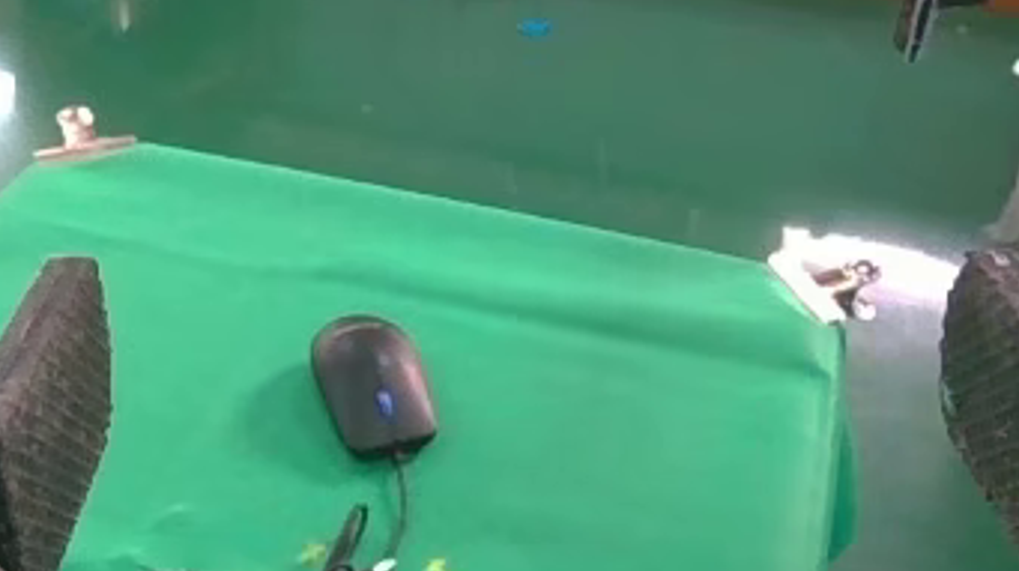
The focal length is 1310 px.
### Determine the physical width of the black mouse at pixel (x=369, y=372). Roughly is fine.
6 centimeters

